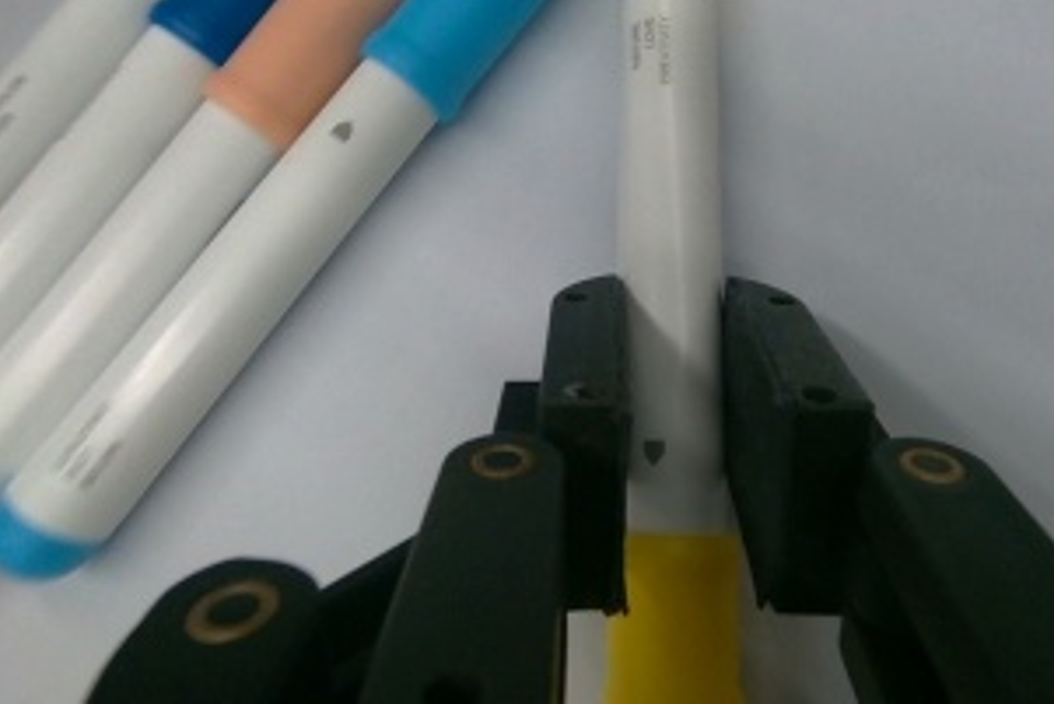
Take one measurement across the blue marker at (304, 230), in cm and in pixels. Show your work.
Physical size: about 1.4 cm
Endpoints: (255, 191), (332, 253)
Apparent size = sqrt((332 - 255)^2 + (253 - 191)^2) = 99 px
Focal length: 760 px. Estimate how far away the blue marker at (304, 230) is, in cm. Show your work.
Distance from the camera = focal length * physical size / apparent size = 760 * 1.4 / 99 = 10.7 cm
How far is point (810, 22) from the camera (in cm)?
12.5
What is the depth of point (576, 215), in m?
0.121
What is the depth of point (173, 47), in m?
0.119
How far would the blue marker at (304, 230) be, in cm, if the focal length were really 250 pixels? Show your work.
Distance from the camera = focal length * physical size / apparent size = 250 * 1.4 / 99 = 3.5 cm
